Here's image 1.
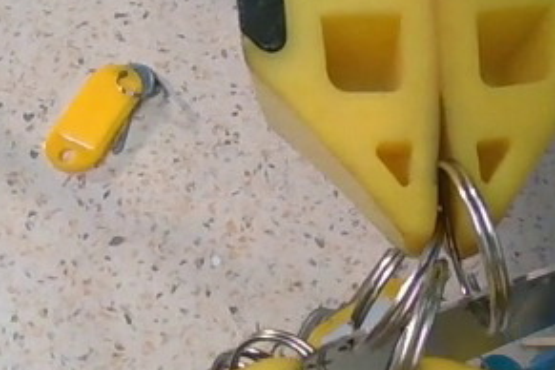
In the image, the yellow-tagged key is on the left.
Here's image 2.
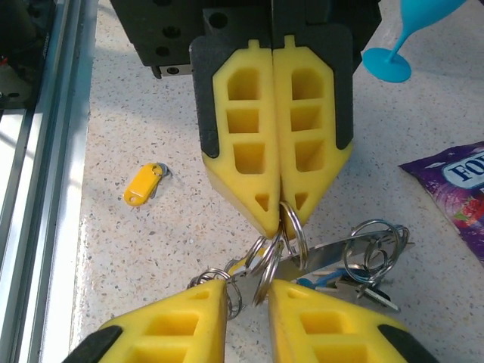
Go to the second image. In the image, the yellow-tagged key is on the left.
